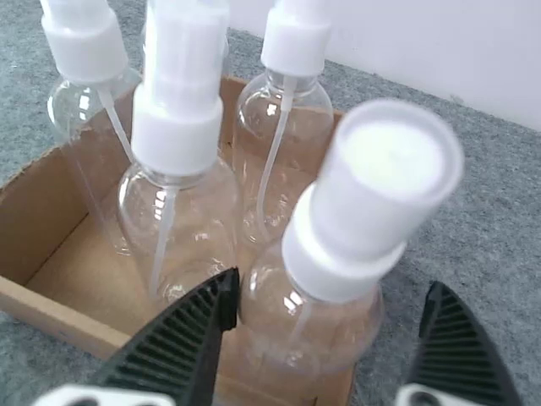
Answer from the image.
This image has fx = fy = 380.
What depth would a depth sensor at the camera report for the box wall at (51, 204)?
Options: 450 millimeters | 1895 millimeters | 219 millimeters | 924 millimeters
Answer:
219 millimeters
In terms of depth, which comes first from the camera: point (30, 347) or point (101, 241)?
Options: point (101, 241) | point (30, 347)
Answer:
point (30, 347)
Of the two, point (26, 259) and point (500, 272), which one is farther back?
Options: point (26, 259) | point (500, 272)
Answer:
point (500, 272)
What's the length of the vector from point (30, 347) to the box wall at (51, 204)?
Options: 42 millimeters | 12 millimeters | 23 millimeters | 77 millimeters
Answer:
77 millimeters
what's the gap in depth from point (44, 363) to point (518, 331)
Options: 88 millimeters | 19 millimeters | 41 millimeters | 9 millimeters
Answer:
41 millimeters
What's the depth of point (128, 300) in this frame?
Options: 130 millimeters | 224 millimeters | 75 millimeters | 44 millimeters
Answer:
224 millimeters
